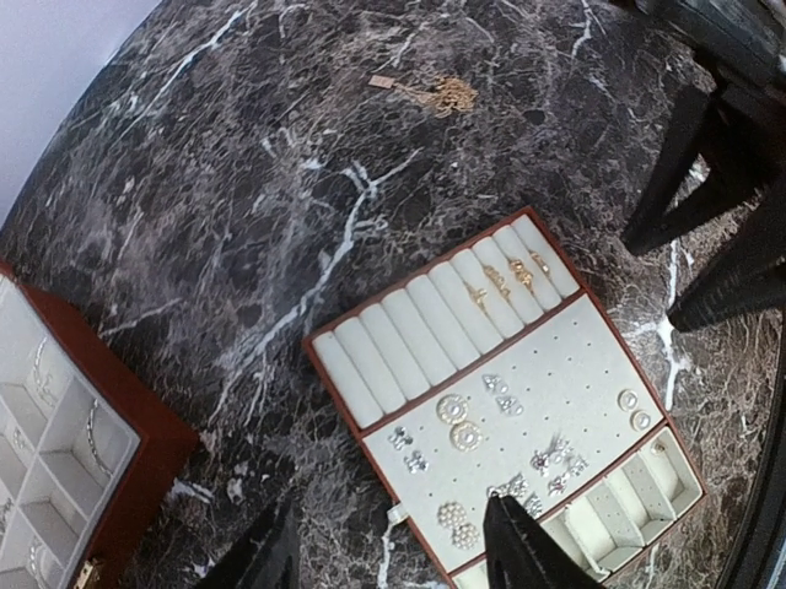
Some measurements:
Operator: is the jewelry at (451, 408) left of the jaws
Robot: no
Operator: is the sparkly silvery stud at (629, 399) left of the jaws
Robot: no
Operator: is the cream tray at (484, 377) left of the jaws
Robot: no
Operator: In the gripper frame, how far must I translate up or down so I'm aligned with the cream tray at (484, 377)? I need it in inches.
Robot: down: 1.5 inches
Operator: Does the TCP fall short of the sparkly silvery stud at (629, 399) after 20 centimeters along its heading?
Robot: no
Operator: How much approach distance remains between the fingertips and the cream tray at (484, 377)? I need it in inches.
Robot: 4.5 inches
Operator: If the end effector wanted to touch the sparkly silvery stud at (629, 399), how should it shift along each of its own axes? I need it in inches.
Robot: right: 5.2 inches, down: 1.8 inches, forward: 3.8 inches
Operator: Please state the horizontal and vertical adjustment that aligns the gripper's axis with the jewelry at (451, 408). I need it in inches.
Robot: right: 1.3 inches, down: 1.9 inches
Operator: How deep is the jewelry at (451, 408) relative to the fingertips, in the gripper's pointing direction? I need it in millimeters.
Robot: 104 millimeters
